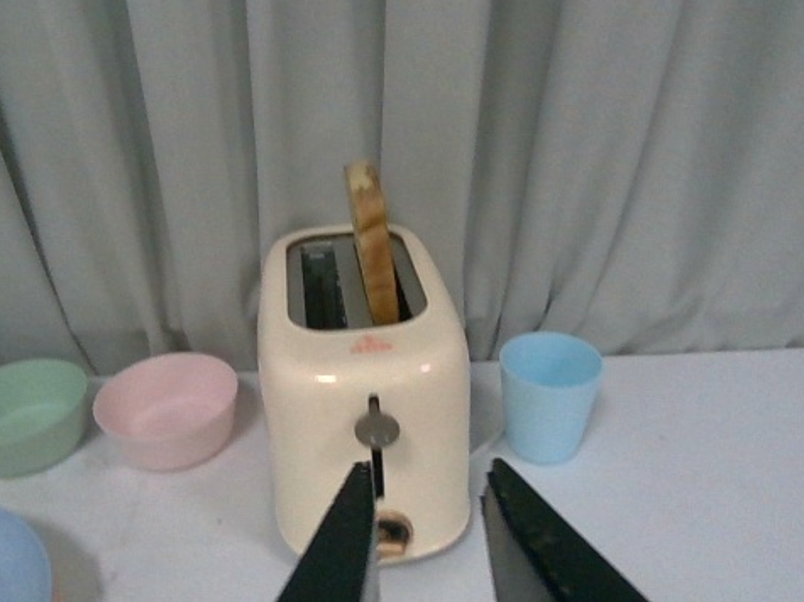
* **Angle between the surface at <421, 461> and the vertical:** 4°
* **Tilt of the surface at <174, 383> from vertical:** 30°
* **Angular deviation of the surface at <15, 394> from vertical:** 29°
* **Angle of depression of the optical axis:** 29°
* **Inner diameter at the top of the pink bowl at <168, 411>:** 0.11 metres
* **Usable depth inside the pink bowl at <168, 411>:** 0.04 metres
